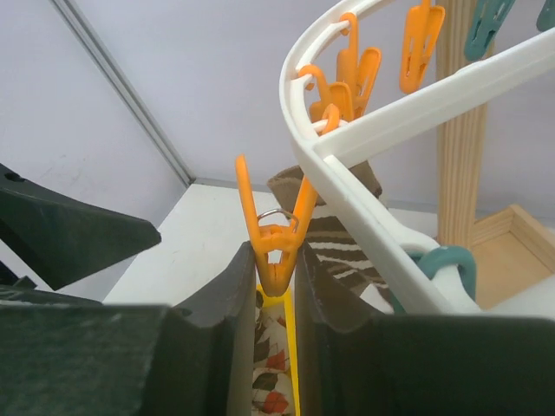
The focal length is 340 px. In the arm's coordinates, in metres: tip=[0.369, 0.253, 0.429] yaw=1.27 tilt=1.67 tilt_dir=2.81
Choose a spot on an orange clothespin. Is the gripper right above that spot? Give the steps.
Orange clothespin: at (272, 237)
Going straight down, the gripper lands at: (275, 252)
Error right in the image ≈ 0.005 m
Error up in the image ≈ -0.007 m (as if seen from straight overhead; perspective puts the point's pixel above the landing spot)
Image right, in the arm's axes = (cos(yaw), sin(yaw)) = (cos(1.27), sin(1.27)) = (0.296, 0.955)
Image up, in the arm's axes = (-sin(yaw), cos(yaw)) = (-0.955, 0.296)
Move = error right × image right + error up × image up = 0.005 × (0.296, 0.955) + (-0.007) × (-0.955, 0.296) = (0.008, 0.003) m
New position = tip + move = (0.369, 0.253) + (0.008, 0.003) = (0.377, 0.256) m
Length of the move = √(0.008² + 0.003²) = 0.009 m
Lined up (within 0.02 m)? 0.009 < 0.02, so yes
